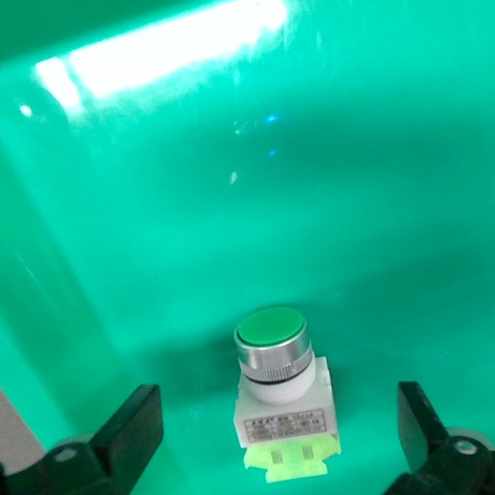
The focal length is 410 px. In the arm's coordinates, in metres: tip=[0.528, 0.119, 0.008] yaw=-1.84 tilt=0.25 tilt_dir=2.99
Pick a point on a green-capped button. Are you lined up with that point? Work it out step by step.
Green-capped button: at (280, 391)
Where the gripper would land: (281, 410)
Gap right in the picture ≈ 0.002 m
Gap up in the picture ≈ 0.024 m
Picture right, in the arm's axes = (cos(yaw), sin(yaw)) = (cos(-1.84), sin(-1.84)) = (-0.266, -0.964)
Picture up, in the arm's axes = (-sin(yaw), cos(yaw)) = (0.964, -0.266)
Move = gap right × picture right + gap up × picture up = 0.002 × (-0.266, -0.964) + 0.024 × (0.964, -0.266) = (0.023, -0.008) m
Goal = tip + move = (0.528, 0.119) + (0.023, -0.008) = (0.551, 0.111) m
Distance to move = √(0.023² + (-0.008)²) = 0.024 m
Lined up (within 0.02 m)? 0.024 ≥ 0.02, so no
